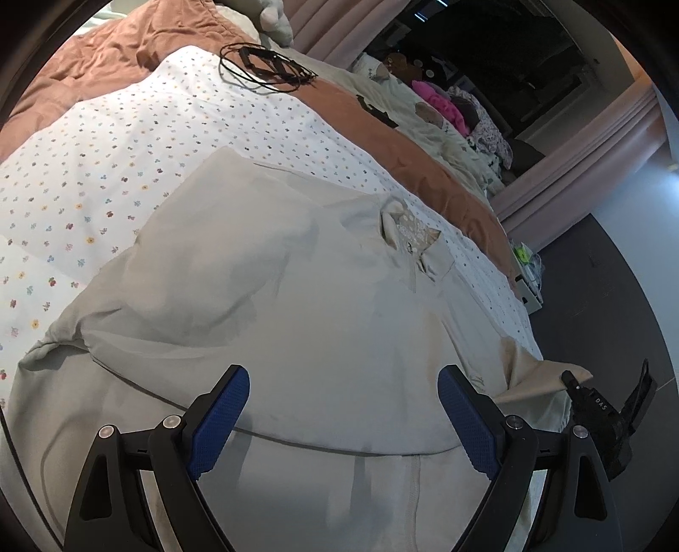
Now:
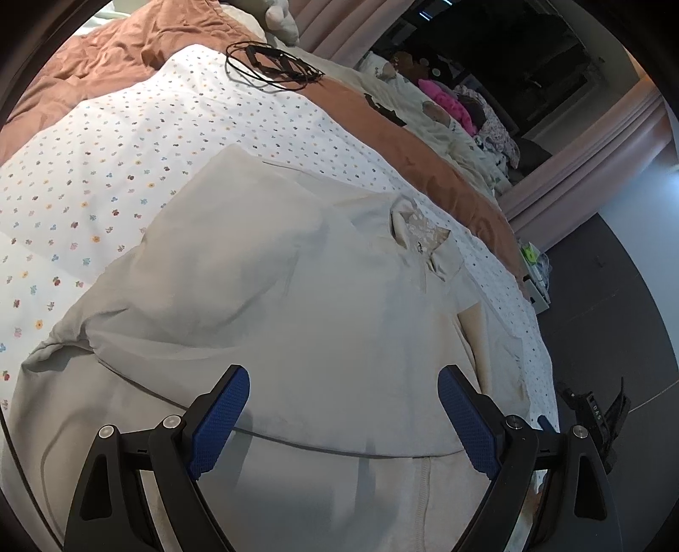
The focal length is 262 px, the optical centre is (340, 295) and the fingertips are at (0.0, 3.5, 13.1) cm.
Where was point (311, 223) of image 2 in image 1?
[301, 224]
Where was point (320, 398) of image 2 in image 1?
[312, 396]
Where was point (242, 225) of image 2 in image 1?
[233, 226]
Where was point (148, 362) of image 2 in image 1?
[142, 361]
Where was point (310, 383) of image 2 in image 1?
[302, 381]
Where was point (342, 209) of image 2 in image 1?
[332, 210]
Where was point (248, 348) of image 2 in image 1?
[241, 347]
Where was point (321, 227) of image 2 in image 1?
[311, 228]
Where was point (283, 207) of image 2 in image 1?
[273, 208]
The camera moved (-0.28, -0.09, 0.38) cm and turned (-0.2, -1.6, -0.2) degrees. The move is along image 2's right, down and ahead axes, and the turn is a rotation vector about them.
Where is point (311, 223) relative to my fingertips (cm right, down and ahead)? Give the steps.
Match in image 1: (301, 224)
Lens distortion: small
Corrected for the turn = (301, 224) rotated by (0.2, 1.6, 0.2) degrees = (309, 223)
Shift in x = 309 - 311 = -2 px, too small to triangulate
Estimated depth ≈ 27.0 cm
Right of the camera ≈ -3.1 cm
Down from the camera ≈ -7.7 cm
From the fingertips = (right, down, depth) - fingertips = (-3.1, -7.7, 27.0) - (0.0, 3.5, 13.1) = (-3.1, -11.2, 13.9) cm
Between the fingers? no
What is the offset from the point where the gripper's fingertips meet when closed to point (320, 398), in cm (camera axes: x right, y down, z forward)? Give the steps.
Match in image 1: (312, 396)
Lens distortion: small
Corrected for the turn = (312, 396) rotated by (0.2, 1.6, 0.2) degrees = (319, 395)
Shift in y = 395 - 398 = -3 px, too small to triangulate
Estimated depth ≈ 18.9 cm
Right of the camera ≈ -1.5 cm
Down from the camera ≈ 7.8 cm
From the fingertips = (right, down, depth) - fingertips = (-1.5, 7.8, 18.9) - (0.0, 3.5, 13.1) = (-1.5, 4.3, 5.8) cm
Between the fingers? no
